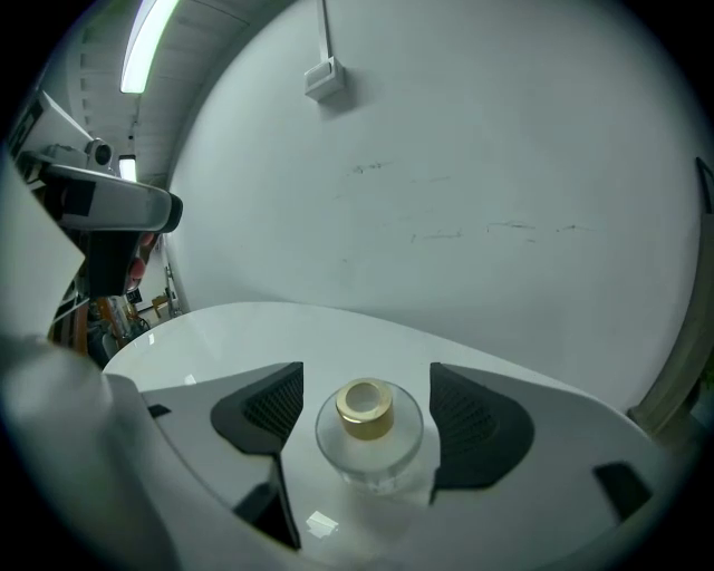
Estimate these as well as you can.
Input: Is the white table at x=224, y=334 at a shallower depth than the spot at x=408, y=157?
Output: No
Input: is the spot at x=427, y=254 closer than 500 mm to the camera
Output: Yes
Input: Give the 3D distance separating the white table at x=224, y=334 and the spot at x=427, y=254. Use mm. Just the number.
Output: 615
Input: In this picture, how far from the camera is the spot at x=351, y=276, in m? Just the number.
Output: 0.390
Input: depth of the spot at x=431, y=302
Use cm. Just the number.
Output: 32.0
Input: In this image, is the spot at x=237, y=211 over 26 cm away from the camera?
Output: Yes
